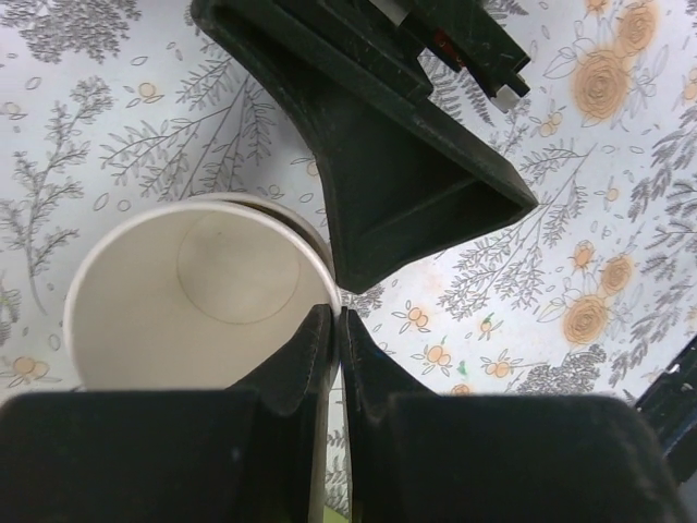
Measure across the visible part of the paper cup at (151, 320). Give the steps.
Actual size ≈ 8.3 cm
Edges: (77, 370), (290, 228)
Apparent size = sqrt((290 - 77)^2 + (370 - 228)^2) = 256 px
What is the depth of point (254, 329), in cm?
19.9
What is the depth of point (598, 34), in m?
0.272
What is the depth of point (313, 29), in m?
0.080
